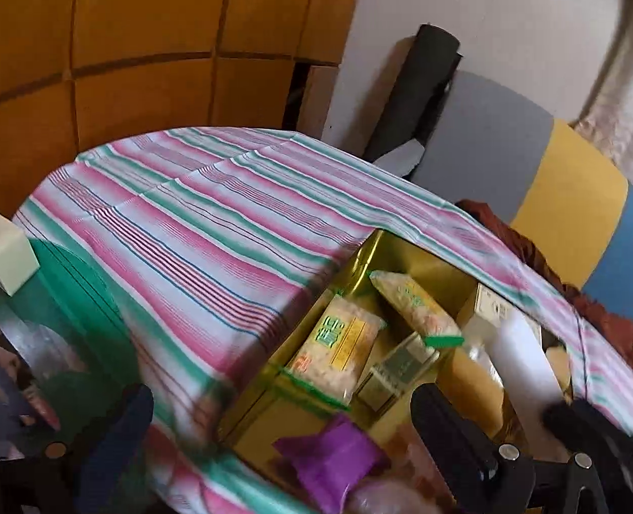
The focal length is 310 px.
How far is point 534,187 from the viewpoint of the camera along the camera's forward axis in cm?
81.7

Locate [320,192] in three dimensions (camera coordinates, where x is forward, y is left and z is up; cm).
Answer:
(46.3, -0.7, 9.8)

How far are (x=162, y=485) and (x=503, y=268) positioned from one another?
0.495m

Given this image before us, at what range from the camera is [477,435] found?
0.070 m

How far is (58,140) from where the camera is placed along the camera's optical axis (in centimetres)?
37.7

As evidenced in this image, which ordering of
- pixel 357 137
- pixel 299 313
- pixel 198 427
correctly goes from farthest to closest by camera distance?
pixel 357 137, pixel 299 313, pixel 198 427

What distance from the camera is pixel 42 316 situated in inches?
7.51

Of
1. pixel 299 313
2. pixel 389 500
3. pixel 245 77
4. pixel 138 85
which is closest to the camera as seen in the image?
pixel 389 500

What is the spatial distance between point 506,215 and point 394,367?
3.034ft

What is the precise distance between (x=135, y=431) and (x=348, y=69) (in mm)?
1463

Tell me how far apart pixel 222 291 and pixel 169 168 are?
0.270m

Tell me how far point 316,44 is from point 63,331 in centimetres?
116.7

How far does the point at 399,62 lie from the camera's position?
1.095 metres

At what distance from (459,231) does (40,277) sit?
57.9 cm

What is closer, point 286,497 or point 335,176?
point 286,497

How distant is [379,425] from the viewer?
20.1 centimetres

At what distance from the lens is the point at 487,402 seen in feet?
0.653

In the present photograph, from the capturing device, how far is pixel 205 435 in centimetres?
16.3

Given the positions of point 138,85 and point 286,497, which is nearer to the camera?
point 286,497

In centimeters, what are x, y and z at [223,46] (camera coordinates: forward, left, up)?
(62.2, 21.0, 54.0)

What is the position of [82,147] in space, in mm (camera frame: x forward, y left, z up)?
(436, 429, 226)

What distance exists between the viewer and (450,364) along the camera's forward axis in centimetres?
22.4

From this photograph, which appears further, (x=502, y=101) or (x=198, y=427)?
(x=502, y=101)
